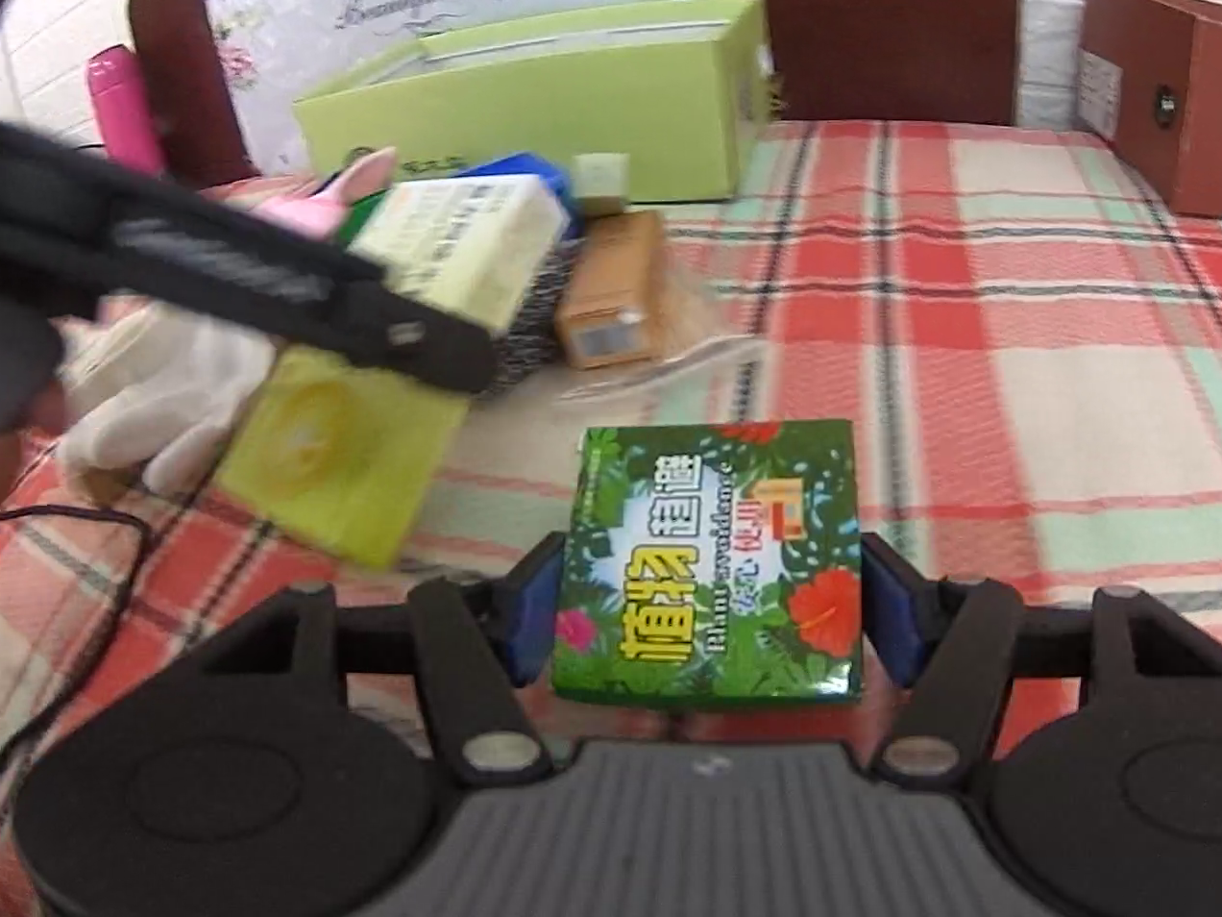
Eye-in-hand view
- the green floral box near column 713, row 563, width
a) 8.9 cm
b) 5.3 cm
- b)
- which of the pink bottle near column 128, row 105 and the small white box near column 603, row 178 does the camera see from farther away
a) the small white box
b) the pink bottle
- b)
- Please tell me the depth of the tan box near column 611, row 298 as seen from the camera.
a) 11.7 cm
b) 5.3 cm
c) 25.5 cm
d) 55.6 cm
- c)
